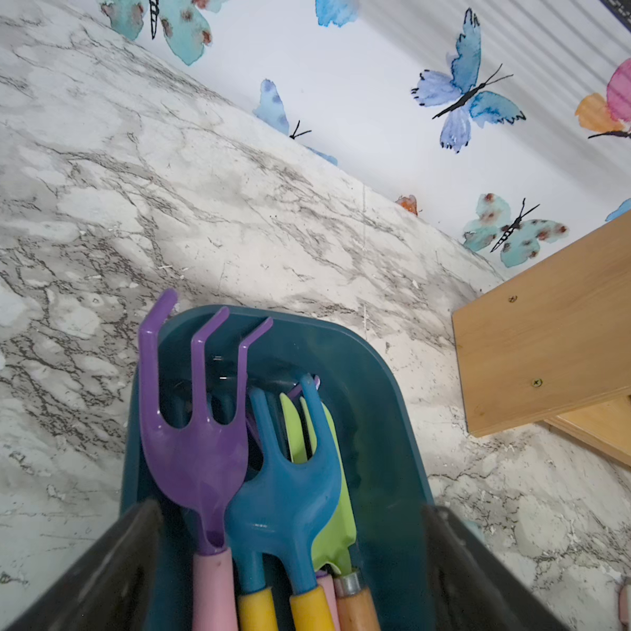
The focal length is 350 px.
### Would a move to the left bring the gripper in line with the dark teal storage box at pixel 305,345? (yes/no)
no

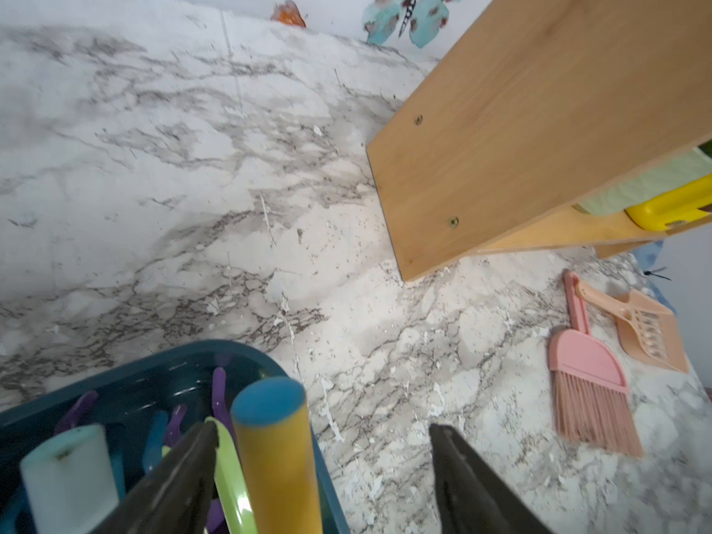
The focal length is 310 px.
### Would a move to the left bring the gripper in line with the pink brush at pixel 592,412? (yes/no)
no

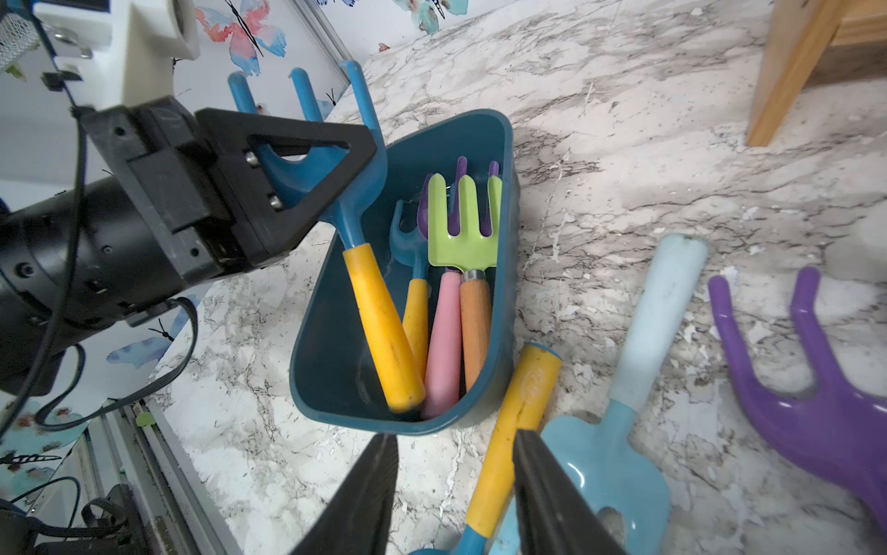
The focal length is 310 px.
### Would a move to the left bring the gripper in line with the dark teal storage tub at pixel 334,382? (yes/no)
yes

